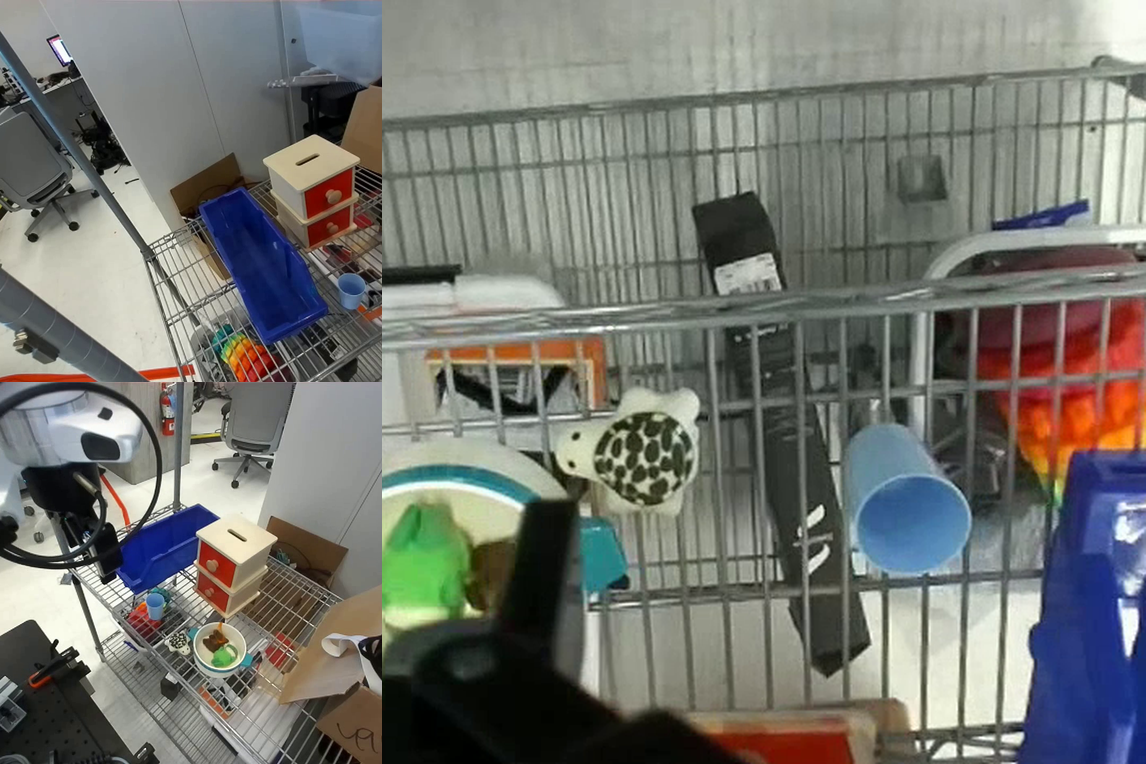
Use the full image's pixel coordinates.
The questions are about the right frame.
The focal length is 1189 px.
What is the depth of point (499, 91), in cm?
122.8
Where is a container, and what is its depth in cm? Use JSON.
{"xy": [1087, 706], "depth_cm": 50.0}
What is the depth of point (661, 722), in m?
0.10
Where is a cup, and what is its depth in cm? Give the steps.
Location: (906, 502)
Edge pixels: (848, 443), (944, 567)
Size in the image = √((944 − 848)² + (567 − 443)²) = 157 px
Physical size ≈ 7.6 cm
Distance from the camera = focal length × physical size ÷ size in the image = 1189 × 7.6 ÷ 157 = 57.6 cm
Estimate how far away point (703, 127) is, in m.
1.22
